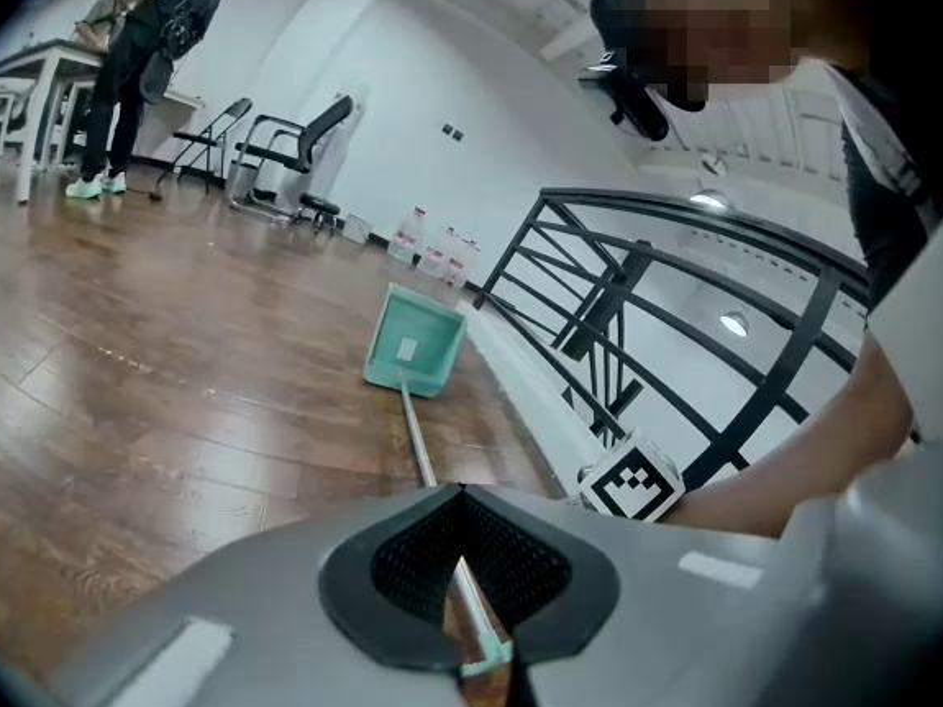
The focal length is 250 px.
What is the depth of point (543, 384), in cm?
98.1
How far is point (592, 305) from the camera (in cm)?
183.9
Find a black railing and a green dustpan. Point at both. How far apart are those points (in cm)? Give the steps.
Black railing: at (597, 314), depth ≈ 180.5 cm
Green dustpan: at (419, 335), depth ≈ 66.7 cm
Offset across the image ≈ 123.8 cm
Depth offset = 180.5 - 66.7 = 113.8 cm
Total distance = √(offset across the image² + depth offset²) = √(123.8² + 113.8²) = 168.2 cm
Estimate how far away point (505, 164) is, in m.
2.02
